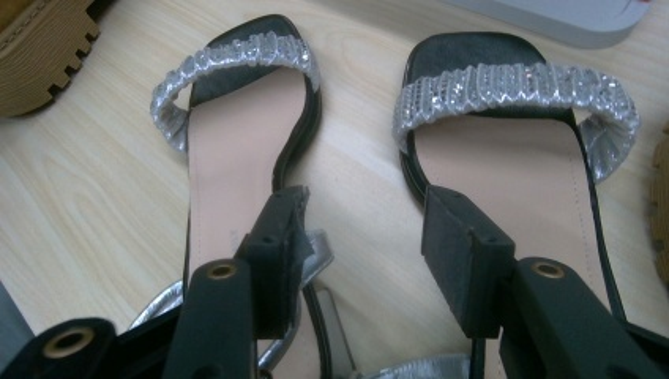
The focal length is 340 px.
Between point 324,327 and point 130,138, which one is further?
point 130,138

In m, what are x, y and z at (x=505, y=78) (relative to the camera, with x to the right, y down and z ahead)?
(0.075, -0.049, 0.150)

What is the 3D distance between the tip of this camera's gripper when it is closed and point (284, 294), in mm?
45

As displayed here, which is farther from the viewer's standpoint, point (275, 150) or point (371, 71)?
point (371, 71)

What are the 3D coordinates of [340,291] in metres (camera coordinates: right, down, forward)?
(0.003, 0.051, 0.171)

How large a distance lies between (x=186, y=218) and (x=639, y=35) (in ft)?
0.903

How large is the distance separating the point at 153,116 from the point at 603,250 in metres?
0.239

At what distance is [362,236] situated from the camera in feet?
0.586

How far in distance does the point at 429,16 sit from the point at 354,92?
73 mm

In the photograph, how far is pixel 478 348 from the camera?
11.1 cm

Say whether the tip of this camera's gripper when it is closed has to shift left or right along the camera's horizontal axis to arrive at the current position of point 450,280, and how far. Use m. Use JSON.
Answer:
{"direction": "right", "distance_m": 0.020}

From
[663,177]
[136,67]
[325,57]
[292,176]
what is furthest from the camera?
[136,67]

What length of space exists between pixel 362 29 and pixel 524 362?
0.218 meters

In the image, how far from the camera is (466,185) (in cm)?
17.0

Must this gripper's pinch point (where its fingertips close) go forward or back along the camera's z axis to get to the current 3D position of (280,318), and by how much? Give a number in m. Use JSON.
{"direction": "back", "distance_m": 0.037}

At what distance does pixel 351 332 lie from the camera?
163 millimetres

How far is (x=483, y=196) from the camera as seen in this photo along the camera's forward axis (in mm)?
166

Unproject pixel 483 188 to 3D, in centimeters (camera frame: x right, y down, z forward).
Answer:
(7.3, 0.0, 16.7)

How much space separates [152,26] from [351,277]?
0.258m

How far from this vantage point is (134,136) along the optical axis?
0.237m

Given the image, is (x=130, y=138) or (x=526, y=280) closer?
(x=526, y=280)

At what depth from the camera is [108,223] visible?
21.4 centimetres

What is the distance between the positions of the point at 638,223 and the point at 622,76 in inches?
3.19

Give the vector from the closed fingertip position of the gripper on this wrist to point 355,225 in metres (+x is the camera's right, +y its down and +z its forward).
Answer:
(0.003, 0.012, 0.069)

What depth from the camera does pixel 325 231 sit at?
0.603ft

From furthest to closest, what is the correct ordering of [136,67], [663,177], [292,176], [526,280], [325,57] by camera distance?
[136,67] → [325,57] → [292,176] → [663,177] → [526,280]

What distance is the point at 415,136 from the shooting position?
0.181m
